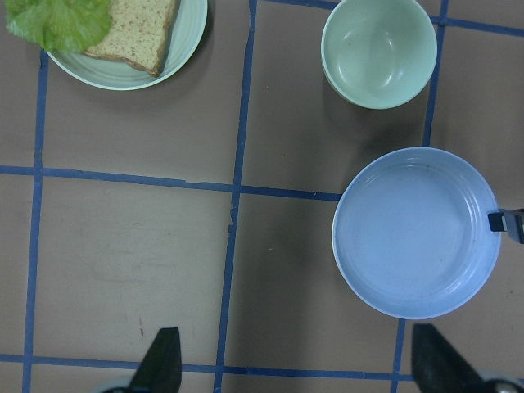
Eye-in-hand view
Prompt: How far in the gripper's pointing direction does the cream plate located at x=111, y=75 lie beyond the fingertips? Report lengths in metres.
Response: 0.314 m.

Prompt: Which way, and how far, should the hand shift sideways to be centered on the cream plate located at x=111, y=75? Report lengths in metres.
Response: Left by 0.197 m.

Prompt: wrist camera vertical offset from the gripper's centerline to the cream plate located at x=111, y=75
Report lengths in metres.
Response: Up by 0.169 m.

